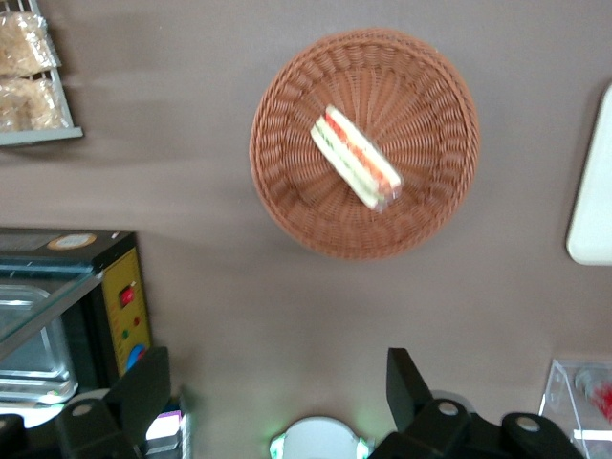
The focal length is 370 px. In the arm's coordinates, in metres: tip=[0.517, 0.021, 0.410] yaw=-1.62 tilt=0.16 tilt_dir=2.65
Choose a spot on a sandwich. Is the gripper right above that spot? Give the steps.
Sandwich: at (356, 159)
Where the gripper would land: (316, 188)
Offset right in the picture: about 0.050 m
Offset up in the picture: about 0.051 m
Picture right, in the arm's axes = (cos(yaw), sin(yaw)) = (cos(-1.62), sin(-1.62)) = (-0.049, -0.999)
Picture up, in the arm's axes = (-sin(yaw), cos(yaw)) = (0.999, -0.049)
Move = offset right * picture right + offset up * picture up = 0.050 * (-0.049, -0.999) + 0.051 * (0.999, -0.049) = (0.048, -0.052) m
New position = tip + move = (0.517, 0.021) + (0.048, -0.052) = (0.565, -0.031) m
Distance to move = sqrt(0.048^2 + (-0.052)^2) = 0.071 m
Lined up (within 0.02 m)? 0.071 >= 0.02, so no
